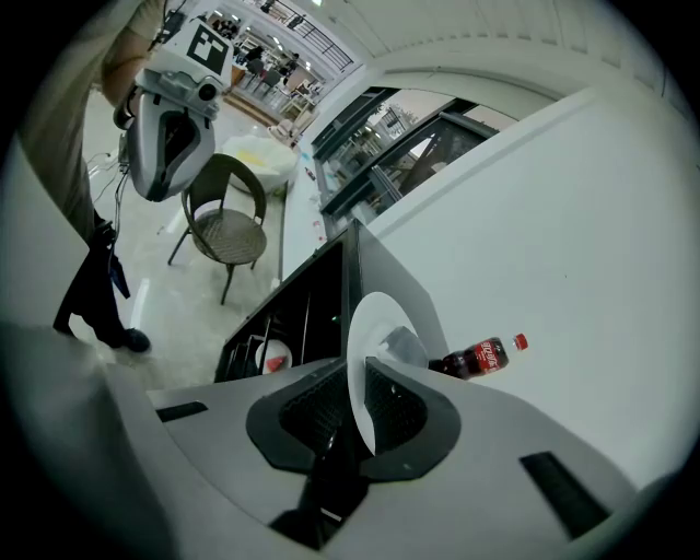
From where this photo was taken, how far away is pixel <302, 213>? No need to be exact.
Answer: The depth is 142 centimetres.
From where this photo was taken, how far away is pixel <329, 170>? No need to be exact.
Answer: The depth is 217 centimetres.
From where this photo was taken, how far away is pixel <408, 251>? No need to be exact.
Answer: The depth is 62 centimetres.
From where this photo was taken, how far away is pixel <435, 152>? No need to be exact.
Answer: The depth is 101 centimetres.
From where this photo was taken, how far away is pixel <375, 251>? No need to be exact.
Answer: The depth is 28 centimetres.
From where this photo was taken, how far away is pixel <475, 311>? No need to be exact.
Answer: The depth is 41 centimetres.
